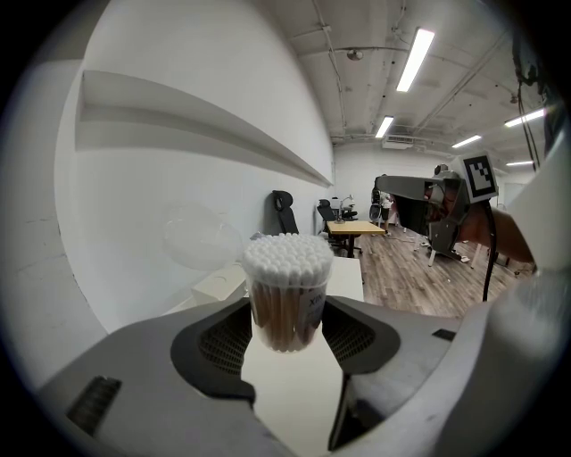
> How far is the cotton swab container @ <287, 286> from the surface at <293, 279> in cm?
0.5
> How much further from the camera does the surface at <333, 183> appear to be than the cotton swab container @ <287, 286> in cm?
450.0
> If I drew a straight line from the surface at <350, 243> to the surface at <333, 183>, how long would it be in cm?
348.0
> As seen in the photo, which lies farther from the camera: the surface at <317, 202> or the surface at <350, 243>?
surface at <317, 202>
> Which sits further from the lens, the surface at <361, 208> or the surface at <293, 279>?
surface at <361, 208>
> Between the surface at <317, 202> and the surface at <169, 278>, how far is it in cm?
281.1
